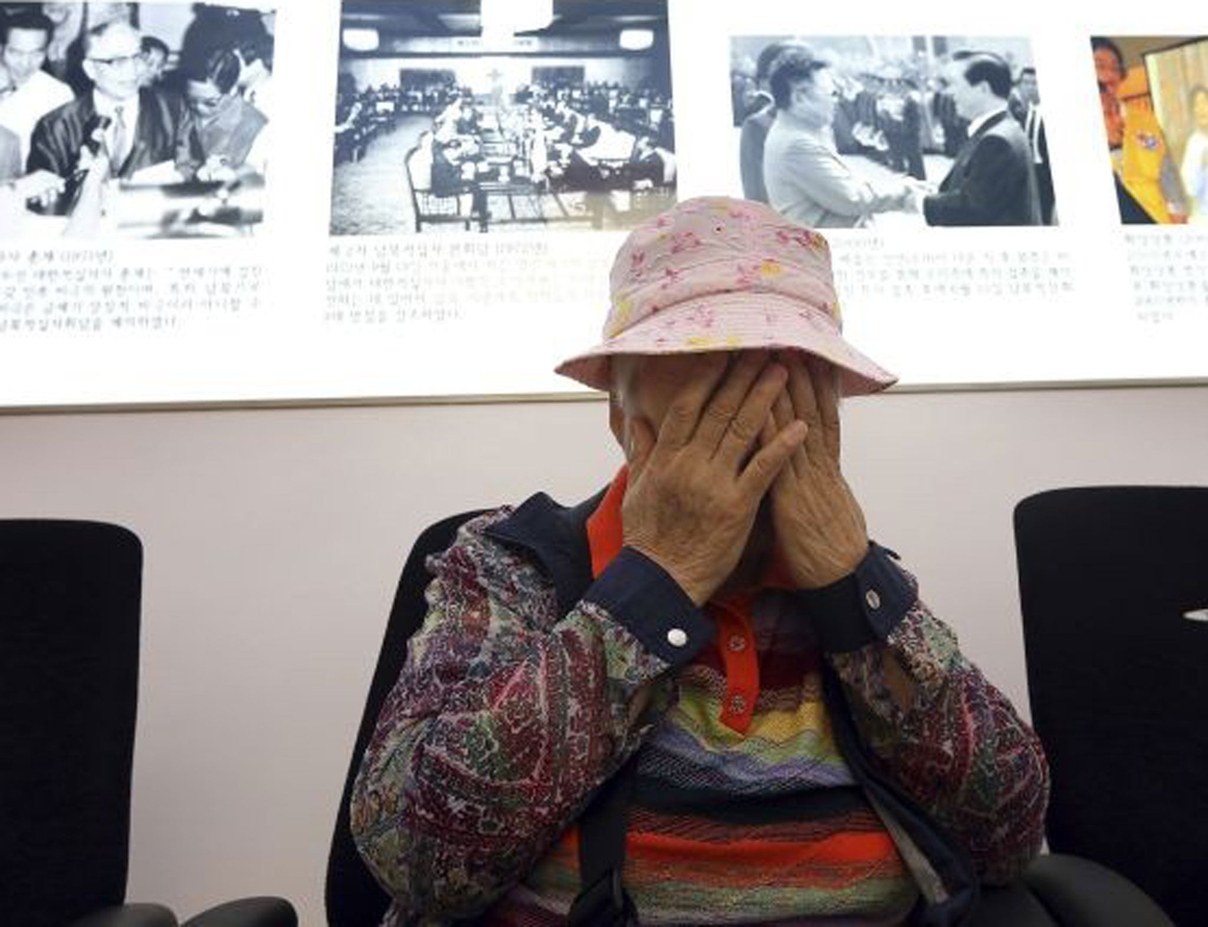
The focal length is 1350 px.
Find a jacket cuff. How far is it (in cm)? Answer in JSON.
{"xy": [651, 607], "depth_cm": 105.3}
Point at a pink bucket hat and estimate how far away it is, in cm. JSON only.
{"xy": [725, 291], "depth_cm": 110.7}
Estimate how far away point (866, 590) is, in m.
1.086
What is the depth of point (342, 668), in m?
1.621
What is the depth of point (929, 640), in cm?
109.4
